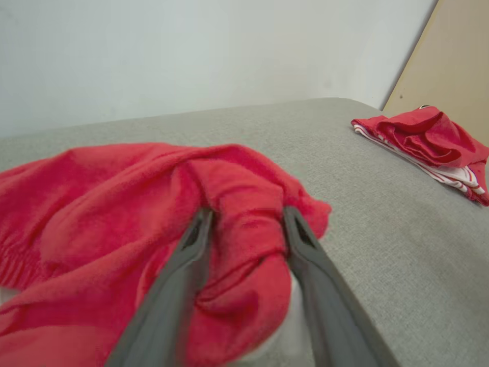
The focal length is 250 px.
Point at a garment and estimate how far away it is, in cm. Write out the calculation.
Location: (418, 134)
Opposite edges: (418, 166), (448, 117)
Span in the image = sqrt((448 - 418)^2 + (166 - 117)^2) = 57 px
Physical span: about 7.6 cm
Depth = focal length * physical span / span in the image = 250 * 7.6 / 57 = 33.3 cm
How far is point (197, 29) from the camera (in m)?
0.551
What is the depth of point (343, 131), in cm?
39.9
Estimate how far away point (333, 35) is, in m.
0.818
